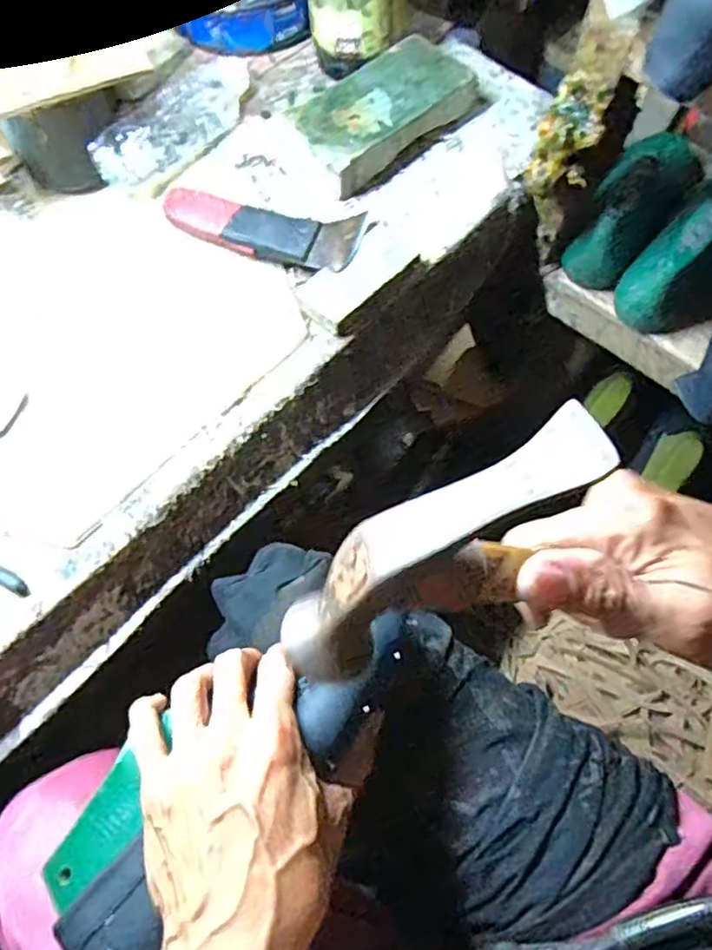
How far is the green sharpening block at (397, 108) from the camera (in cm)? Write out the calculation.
Opposite edges: (314, 156), (461, 62)
True size across the view ≈ 16.7 cm
Size in pixels = √((461 − 314)² + (156 − 62)²) = 174 px
Focal length ≈ 640 px
Distance from the camera = focal length × true size ÷ size in pixels = 640 × 16.7 ÷ 174 = 61.4 cm
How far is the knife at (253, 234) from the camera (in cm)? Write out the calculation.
Opposite edges: (163, 209), (363, 236)
True size across the view ≈ 17.8 cm
Size in pixels = √((363 − 163)² + (236 − 209)²) = 202 px
Distance from the camera = focal length × true size ÷ size in pixels = 640 × 17.8 ÷ 202 = 56.4 cm
